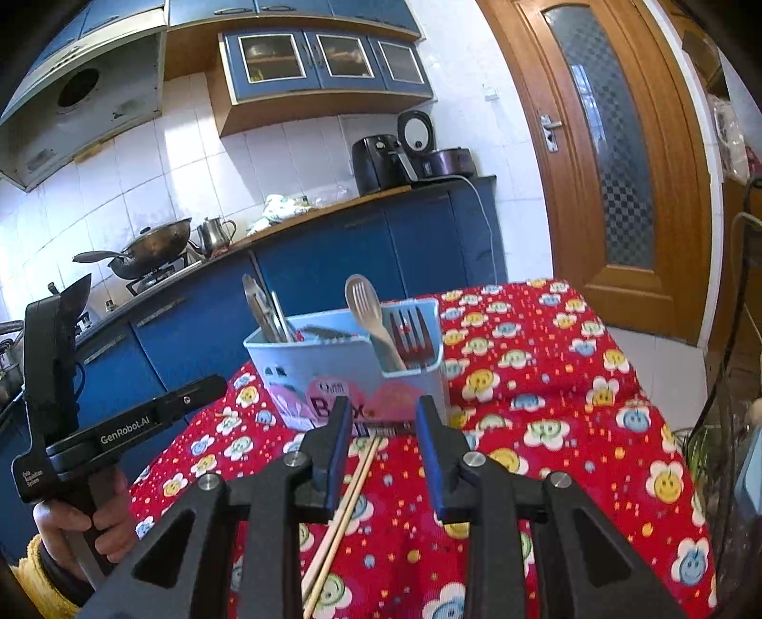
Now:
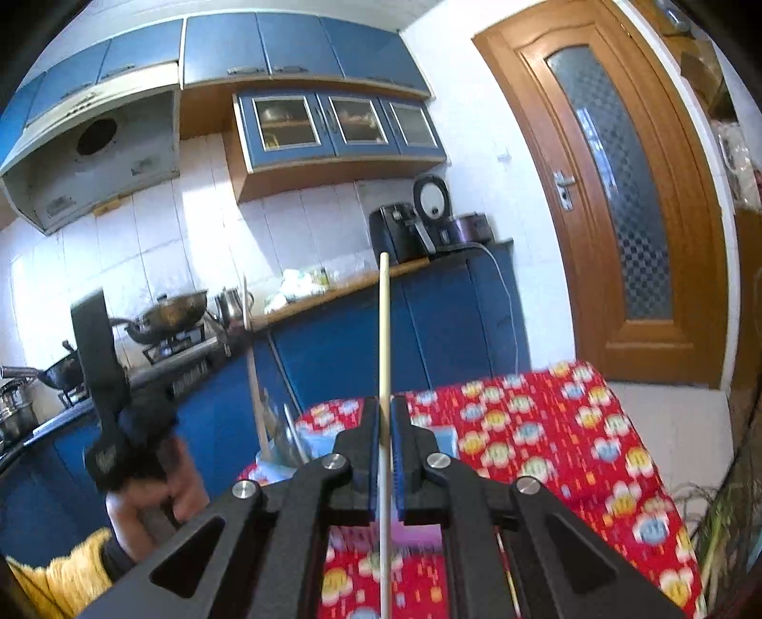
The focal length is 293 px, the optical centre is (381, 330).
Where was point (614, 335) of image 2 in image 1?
[593, 277]
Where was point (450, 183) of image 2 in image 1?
[436, 119]
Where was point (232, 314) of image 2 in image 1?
[214, 243]
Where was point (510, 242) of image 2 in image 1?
[493, 177]
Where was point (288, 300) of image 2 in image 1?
[271, 222]
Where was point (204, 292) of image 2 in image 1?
[187, 220]
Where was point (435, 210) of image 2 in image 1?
[418, 143]
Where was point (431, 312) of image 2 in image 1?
[411, 237]
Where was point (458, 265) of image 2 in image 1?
[440, 195]
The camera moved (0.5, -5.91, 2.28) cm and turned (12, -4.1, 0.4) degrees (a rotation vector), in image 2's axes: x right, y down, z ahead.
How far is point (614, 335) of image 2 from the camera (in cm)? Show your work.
Same point in image 1: (593, 277)
Lens distortion: too large to triangulate
Estimated depth ≈ 105.5 cm
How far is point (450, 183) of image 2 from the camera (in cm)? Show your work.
Same point in image 1: (436, 119)
Lens distortion: too large to triangulate
Estimated depth ≈ 150.0 cm
